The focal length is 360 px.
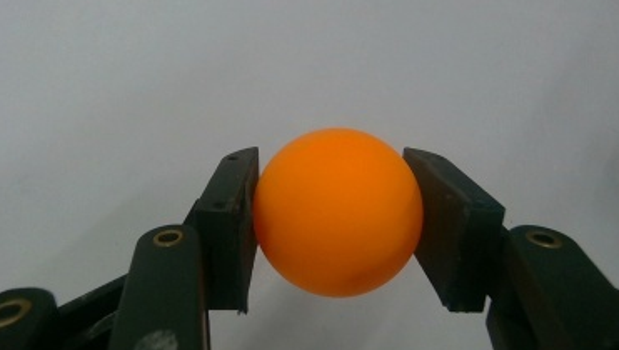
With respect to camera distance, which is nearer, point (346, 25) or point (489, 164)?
point (489, 164)

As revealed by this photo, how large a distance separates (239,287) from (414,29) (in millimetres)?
212

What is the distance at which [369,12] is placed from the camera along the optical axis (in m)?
0.235

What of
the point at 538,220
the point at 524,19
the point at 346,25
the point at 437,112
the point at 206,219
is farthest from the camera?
the point at 524,19

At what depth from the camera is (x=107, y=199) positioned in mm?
150

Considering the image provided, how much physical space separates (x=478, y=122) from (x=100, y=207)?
0.636 feet

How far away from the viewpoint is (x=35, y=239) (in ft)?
0.453

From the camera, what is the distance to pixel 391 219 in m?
0.079

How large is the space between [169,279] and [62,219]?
11.4cm

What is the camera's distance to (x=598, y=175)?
0.197 meters

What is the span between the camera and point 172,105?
7.00 inches

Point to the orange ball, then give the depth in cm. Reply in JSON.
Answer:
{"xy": [339, 210], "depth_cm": 7.7}

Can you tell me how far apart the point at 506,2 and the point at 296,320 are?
0.854 ft

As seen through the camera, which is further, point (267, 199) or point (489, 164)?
point (489, 164)

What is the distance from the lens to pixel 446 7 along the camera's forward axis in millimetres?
249

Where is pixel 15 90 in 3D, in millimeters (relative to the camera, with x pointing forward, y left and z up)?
(168, 144, 41)

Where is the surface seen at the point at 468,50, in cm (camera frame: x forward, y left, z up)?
(23.0, -9.9, 7.8)

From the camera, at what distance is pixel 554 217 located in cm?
18.1
